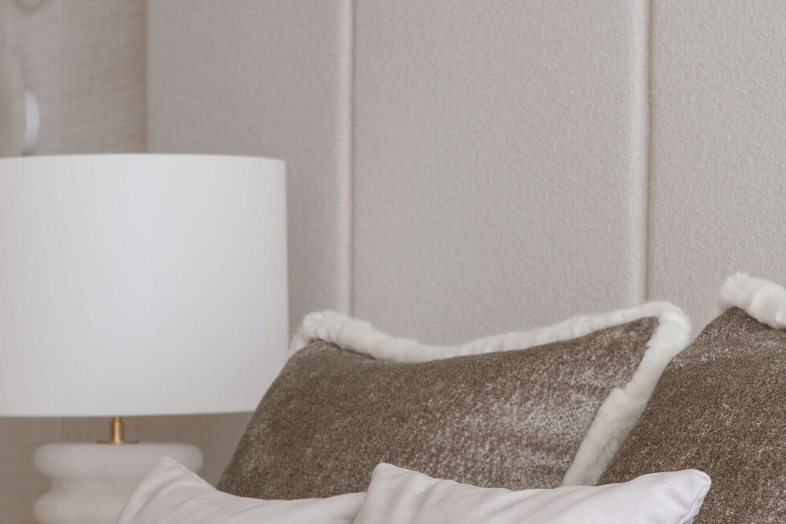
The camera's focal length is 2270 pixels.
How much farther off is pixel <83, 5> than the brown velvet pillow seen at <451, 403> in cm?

121 cm

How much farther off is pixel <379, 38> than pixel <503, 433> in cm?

65 cm

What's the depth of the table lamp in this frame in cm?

266 cm

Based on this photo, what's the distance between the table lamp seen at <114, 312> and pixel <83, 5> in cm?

86 cm

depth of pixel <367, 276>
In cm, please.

278 cm

